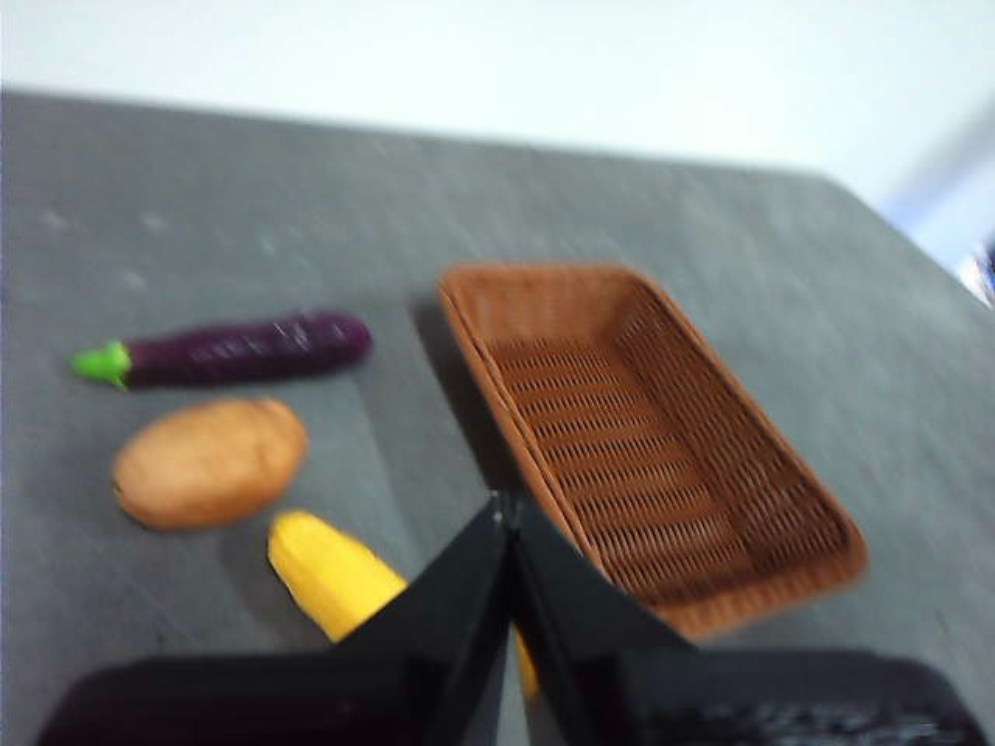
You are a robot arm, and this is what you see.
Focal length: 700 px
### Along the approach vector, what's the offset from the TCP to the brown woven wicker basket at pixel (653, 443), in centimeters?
35.9 centimeters forward.

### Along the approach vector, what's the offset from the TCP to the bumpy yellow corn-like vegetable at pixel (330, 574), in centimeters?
16.6 centimeters forward.

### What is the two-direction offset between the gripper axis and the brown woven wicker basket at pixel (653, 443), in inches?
It's 4.2 inches right and 6.3 inches down.

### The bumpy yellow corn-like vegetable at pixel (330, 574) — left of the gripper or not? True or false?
true

